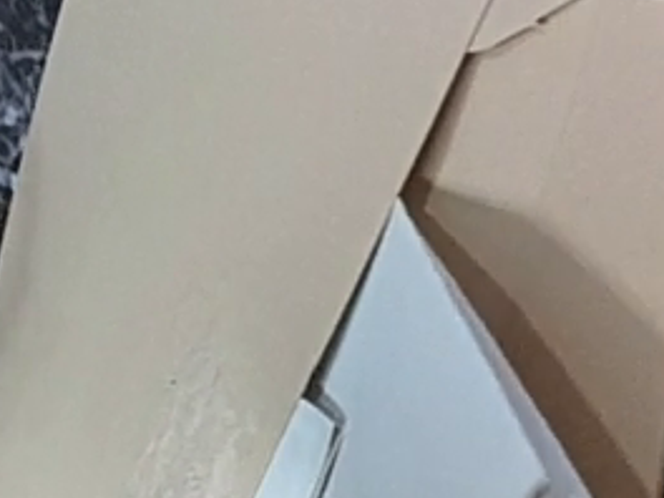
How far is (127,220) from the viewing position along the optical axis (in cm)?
15.9

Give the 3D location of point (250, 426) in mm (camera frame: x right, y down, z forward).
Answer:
(-14, 30, 143)

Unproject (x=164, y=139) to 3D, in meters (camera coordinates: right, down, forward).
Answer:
(-0.030, -0.020, 0.155)

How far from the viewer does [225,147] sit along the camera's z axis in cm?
14.7

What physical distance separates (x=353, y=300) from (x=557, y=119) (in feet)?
0.136

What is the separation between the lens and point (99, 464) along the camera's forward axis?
0.163 m

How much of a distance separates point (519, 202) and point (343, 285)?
3.1 cm

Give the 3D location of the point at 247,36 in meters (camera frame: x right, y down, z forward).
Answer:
(-0.014, -0.037, 0.146)

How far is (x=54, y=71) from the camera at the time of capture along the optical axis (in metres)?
0.171

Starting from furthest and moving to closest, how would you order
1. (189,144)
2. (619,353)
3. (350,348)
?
(189,144)
(350,348)
(619,353)

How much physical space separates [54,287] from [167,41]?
5.6cm

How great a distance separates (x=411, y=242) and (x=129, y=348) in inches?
2.55

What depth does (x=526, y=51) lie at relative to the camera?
119 mm

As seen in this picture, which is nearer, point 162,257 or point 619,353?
point 619,353

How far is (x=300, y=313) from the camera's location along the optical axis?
13.7 cm

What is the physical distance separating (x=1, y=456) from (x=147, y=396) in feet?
0.163

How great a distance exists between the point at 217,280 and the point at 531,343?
59 millimetres

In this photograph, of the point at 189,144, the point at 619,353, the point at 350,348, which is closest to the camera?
the point at 619,353

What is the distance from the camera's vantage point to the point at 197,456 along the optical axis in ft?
0.490

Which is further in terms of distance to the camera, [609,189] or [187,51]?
[187,51]

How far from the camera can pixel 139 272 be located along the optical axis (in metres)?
0.157

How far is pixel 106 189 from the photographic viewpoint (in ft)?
0.533
